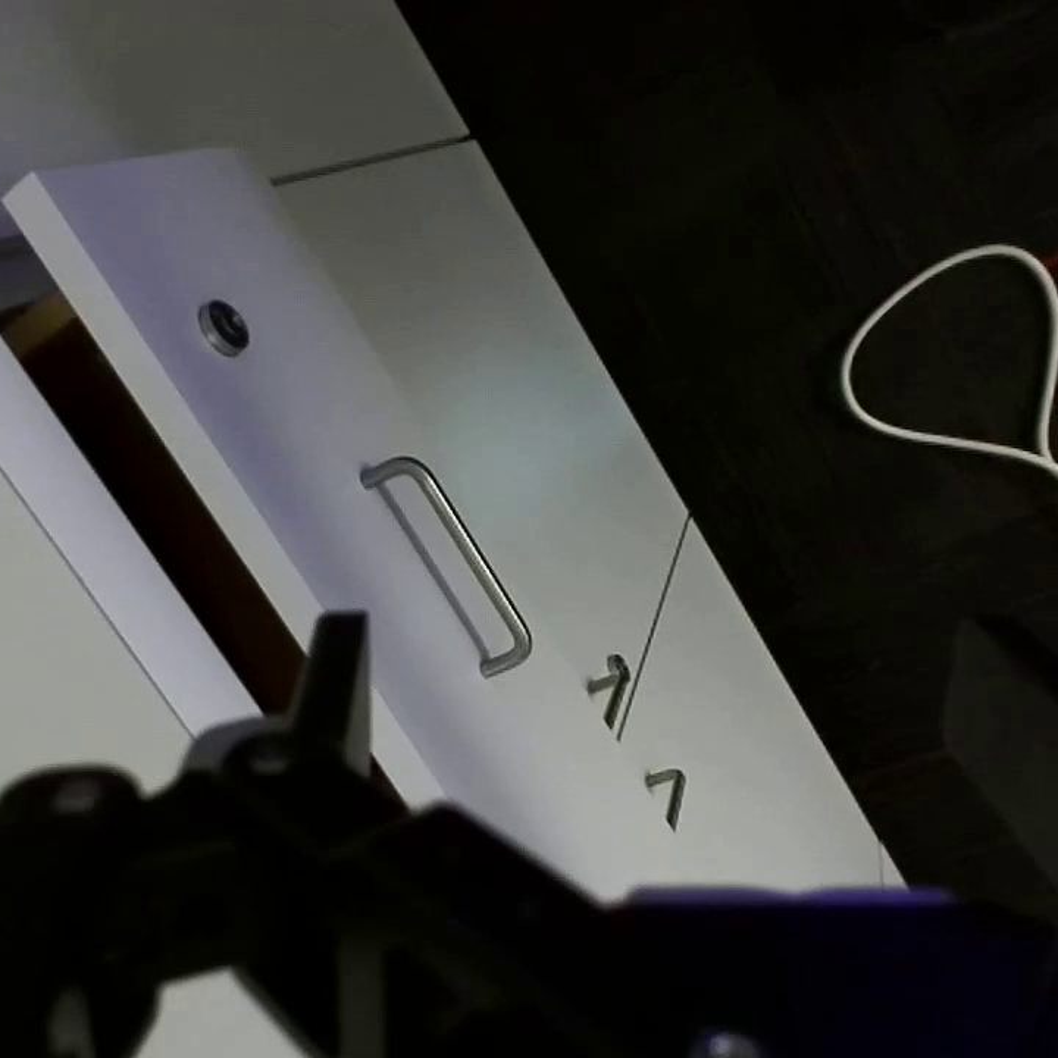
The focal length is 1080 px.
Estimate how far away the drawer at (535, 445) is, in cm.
87.3
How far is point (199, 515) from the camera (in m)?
0.427
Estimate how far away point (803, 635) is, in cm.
129.7
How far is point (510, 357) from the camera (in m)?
0.934
